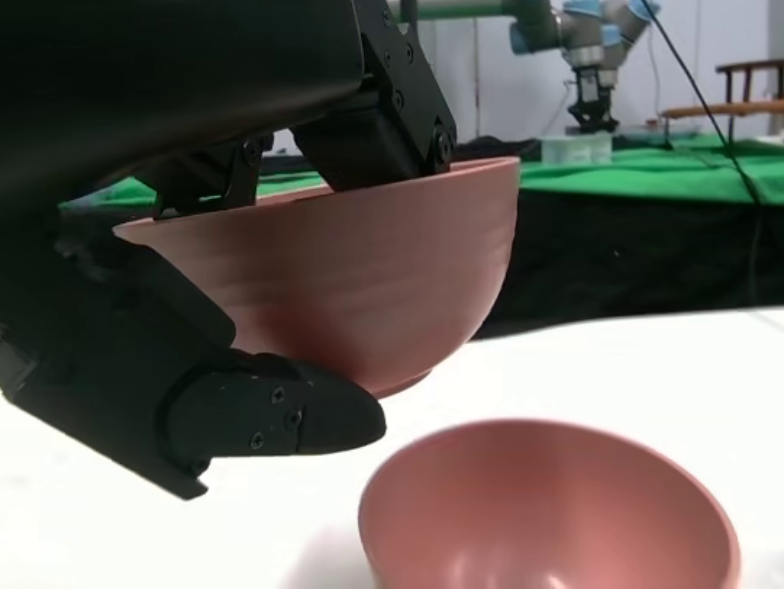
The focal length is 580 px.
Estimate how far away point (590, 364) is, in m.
0.445
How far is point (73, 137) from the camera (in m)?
0.064
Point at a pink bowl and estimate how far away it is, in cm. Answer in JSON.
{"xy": [506, 502], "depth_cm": 24.0}
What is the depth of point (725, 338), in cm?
47.3
